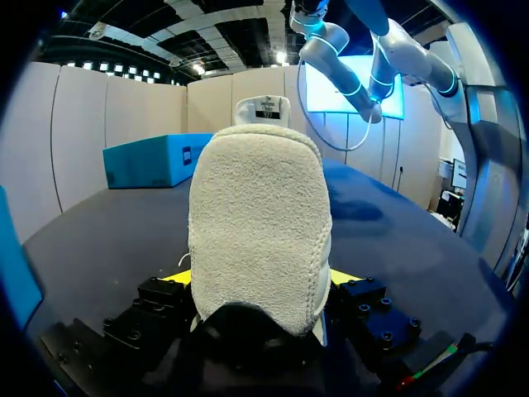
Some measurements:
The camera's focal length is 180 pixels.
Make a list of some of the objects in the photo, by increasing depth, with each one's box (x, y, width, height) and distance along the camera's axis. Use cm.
- blue box: [103, 134, 109, 55], 39.2 cm
- computer monitor: [305, 55, 99, 64], 153.9 cm

